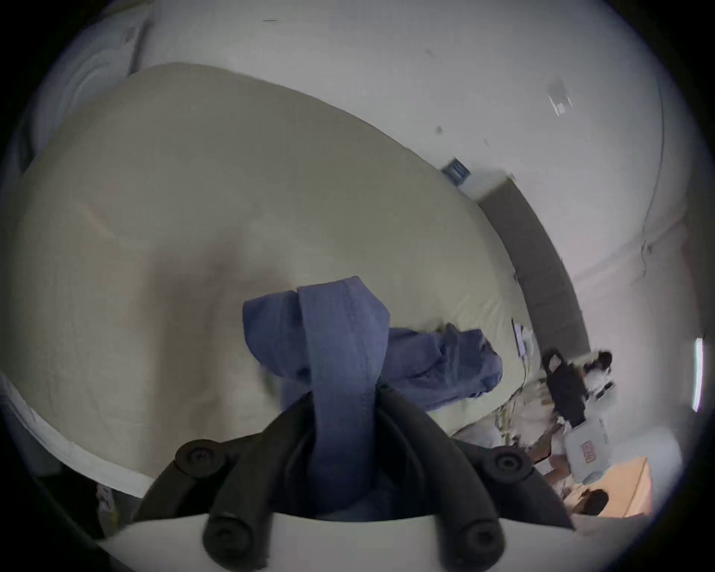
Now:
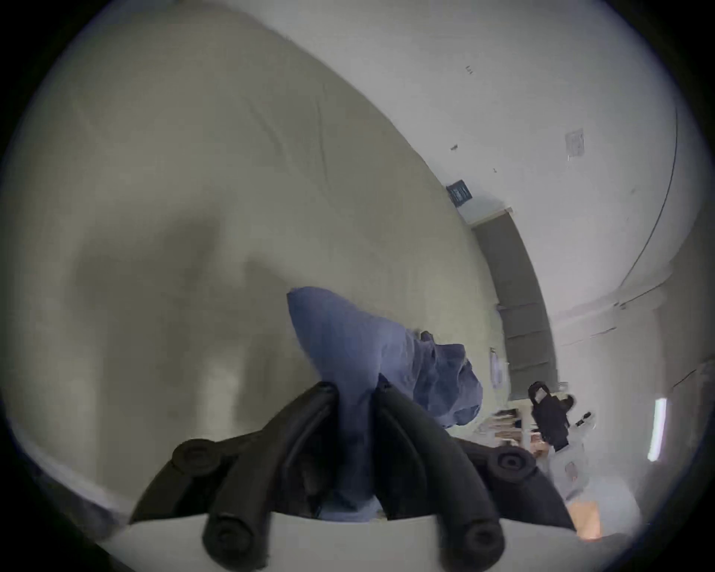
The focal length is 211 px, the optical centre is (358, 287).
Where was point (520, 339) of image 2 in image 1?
[543, 306]
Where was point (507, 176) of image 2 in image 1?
[498, 143]
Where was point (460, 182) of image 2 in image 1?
[455, 161]
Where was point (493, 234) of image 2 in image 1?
[499, 205]
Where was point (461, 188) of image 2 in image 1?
[458, 167]
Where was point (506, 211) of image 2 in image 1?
[508, 178]
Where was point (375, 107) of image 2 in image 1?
[349, 108]
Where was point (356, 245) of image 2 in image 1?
[343, 257]
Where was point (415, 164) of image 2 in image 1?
[401, 154]
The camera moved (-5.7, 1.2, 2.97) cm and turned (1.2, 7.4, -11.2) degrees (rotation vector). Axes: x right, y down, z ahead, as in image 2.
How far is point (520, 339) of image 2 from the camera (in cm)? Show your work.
Same point in image 1: (543, 306)
Lens distortion: too large to triangulate
Depth ≈ 86.3 cm
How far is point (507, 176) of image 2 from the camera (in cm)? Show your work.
Same point in image 1: (498, 143)
Lens distortion: too large to triangulate
Depth ≈ 97.7 cm
